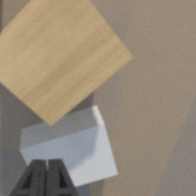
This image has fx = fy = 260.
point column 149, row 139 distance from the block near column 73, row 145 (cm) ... 6.2
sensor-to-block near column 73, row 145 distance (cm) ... 14.7
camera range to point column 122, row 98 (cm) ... 16.6
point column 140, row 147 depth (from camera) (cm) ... 18.6
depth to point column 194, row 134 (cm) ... 19.0
